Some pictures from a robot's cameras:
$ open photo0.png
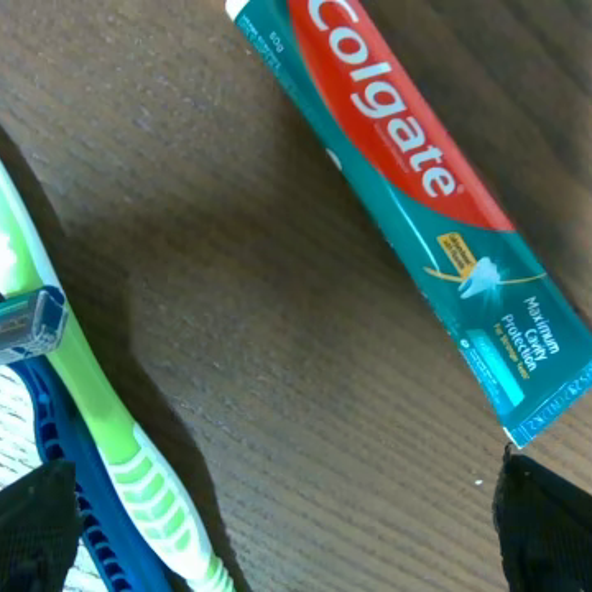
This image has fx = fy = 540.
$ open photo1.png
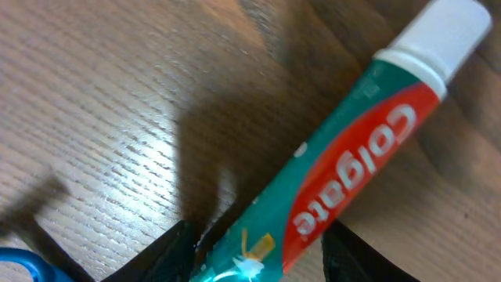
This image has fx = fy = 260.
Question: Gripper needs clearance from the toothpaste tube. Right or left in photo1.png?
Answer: left

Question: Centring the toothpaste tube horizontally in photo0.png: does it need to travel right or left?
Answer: left

